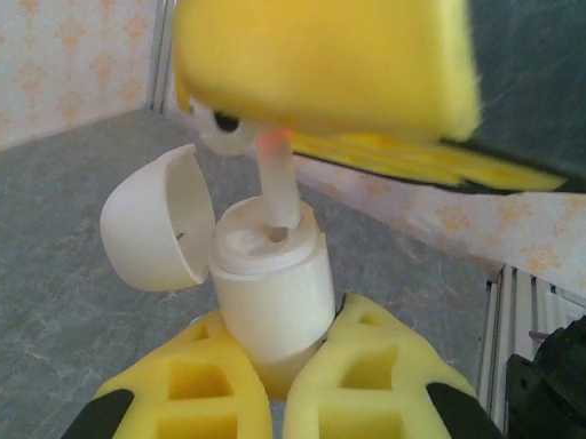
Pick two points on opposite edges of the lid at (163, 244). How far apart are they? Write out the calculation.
Physical size: about 2.1 cm
Opposite edges: (141, 169), (177, 289)
Size in the image = sqrt((177 - 141)^2 + (289 - 169)^2) = 125 px
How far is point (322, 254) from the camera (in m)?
0.075
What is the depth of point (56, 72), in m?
0.722
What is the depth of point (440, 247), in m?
0.779
